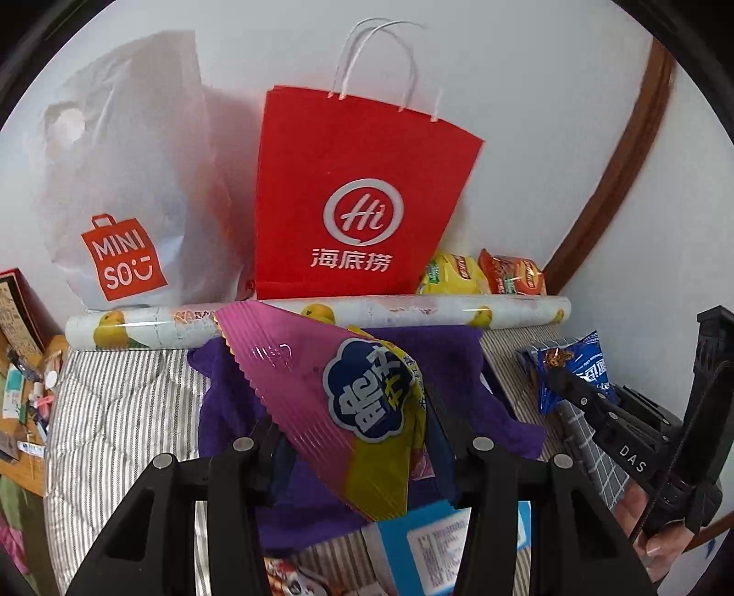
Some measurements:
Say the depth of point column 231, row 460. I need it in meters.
Approx. 0.065 m
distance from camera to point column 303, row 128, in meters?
Approx. 0.199 m
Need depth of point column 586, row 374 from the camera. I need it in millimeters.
Approx. 153 mm
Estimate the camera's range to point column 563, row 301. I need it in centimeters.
Approx. 48.6 cm
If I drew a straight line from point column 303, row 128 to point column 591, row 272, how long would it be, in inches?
Approx. 27.7 in
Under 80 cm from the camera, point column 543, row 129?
Yes
